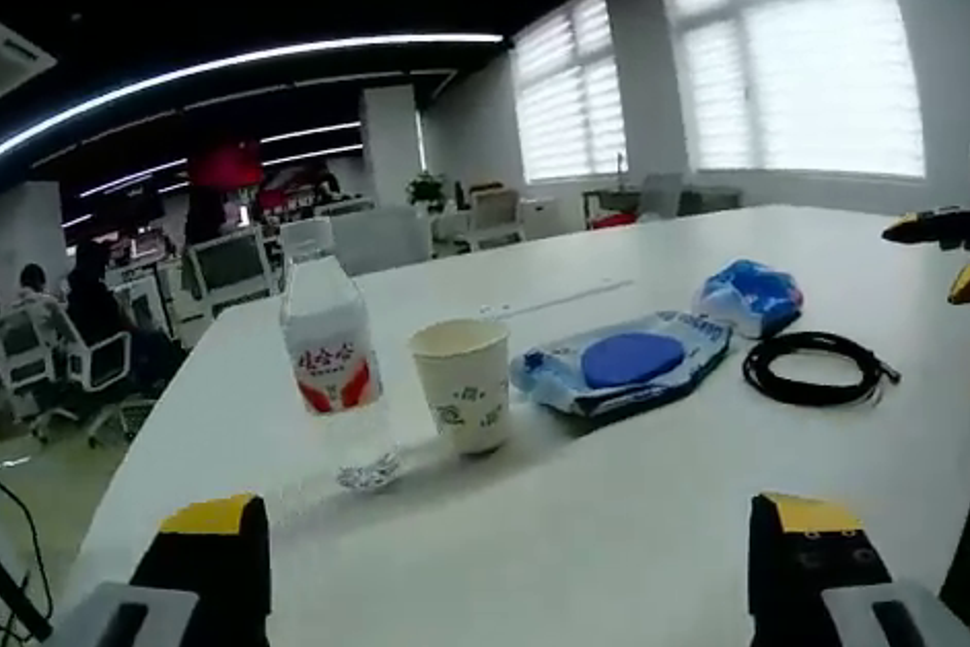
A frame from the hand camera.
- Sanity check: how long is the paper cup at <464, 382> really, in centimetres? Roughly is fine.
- 10 cm.
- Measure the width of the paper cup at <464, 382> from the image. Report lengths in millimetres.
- 57 mm.
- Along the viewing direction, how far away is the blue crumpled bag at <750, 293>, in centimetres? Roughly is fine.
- 47 cm.
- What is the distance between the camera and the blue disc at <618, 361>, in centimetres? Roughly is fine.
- 39 cm.
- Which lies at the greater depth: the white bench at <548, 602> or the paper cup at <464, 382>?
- The paper cup.
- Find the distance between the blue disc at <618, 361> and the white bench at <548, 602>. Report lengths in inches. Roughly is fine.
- 10 in.
